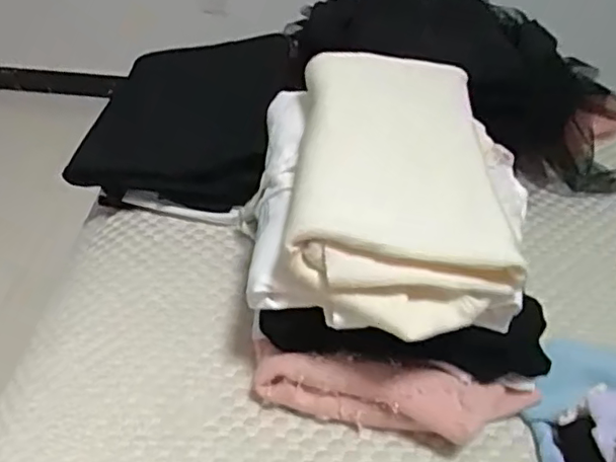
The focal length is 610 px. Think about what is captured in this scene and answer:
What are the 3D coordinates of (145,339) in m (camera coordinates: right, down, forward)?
(-0.166, 0.111, 0.625)

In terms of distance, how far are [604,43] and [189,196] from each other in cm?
77.7

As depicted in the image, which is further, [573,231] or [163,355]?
[573,231]

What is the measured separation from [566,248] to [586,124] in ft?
0.806

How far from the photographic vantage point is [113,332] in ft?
2.085

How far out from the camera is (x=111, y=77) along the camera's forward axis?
1.751 metres

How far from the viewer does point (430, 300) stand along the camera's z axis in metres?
0.498

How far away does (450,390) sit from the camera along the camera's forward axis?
54.4cm

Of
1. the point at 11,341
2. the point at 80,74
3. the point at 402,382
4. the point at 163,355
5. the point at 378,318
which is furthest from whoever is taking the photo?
the point at 80,74

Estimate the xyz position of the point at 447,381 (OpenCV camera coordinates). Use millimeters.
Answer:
(125, 135, 550)

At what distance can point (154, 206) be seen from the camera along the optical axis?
0.760 meters

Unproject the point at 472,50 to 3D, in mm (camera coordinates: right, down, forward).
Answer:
(243, -267, 904)

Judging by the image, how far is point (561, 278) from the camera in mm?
718

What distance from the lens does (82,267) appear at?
71.1 cm

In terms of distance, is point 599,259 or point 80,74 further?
point 80,74

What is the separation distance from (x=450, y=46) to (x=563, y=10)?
233mm

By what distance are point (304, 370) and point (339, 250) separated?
0.129m

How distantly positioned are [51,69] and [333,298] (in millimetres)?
1599

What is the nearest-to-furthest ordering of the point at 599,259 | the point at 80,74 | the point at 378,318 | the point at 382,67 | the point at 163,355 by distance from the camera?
the point at 378,318, the point at 163,355, the point at 382,67, the point at 599,259, the point at 80,74

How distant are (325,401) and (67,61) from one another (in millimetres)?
1520

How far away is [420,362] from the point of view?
561 millimetres

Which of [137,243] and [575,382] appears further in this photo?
[137,243]

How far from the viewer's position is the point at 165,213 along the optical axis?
76.1 cm
